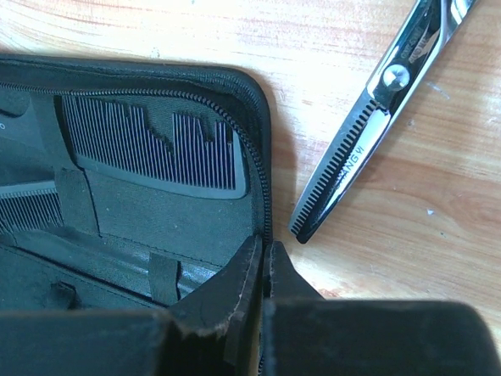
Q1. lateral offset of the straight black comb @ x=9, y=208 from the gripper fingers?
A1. 5.6 inches to the left.

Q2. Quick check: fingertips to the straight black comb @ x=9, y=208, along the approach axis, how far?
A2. 1.7 inches.

